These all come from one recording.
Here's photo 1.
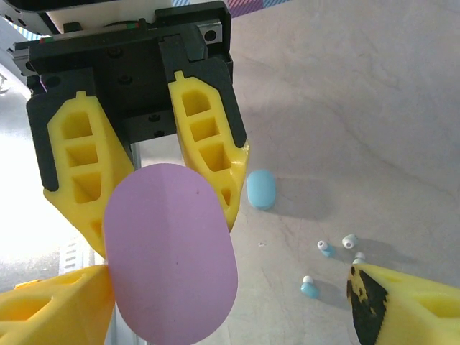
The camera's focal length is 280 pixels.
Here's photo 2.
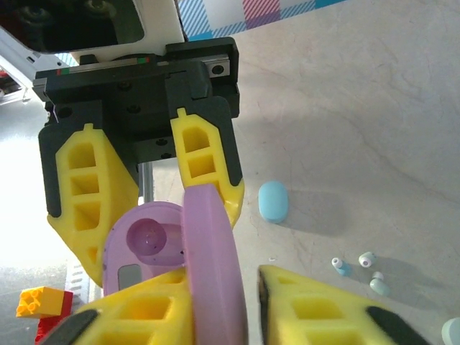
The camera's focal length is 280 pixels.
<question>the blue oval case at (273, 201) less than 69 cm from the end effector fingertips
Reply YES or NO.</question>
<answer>YES</answer>
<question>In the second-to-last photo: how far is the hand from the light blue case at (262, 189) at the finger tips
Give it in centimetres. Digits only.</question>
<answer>32.1</answer>
